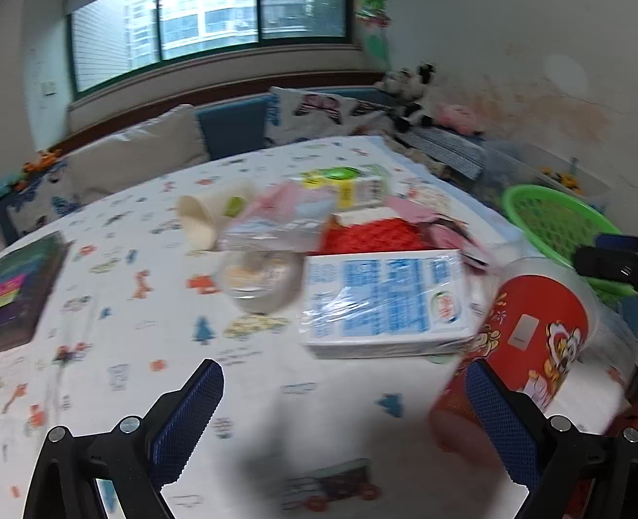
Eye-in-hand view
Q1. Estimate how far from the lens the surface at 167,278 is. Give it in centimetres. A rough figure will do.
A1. 29 cm

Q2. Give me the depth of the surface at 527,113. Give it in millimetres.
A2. 867 mm

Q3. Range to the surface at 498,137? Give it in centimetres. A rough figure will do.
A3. 106 cm

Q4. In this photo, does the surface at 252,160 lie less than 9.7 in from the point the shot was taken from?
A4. no

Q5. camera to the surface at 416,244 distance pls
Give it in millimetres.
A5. 224 mm

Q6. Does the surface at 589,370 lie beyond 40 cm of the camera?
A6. no

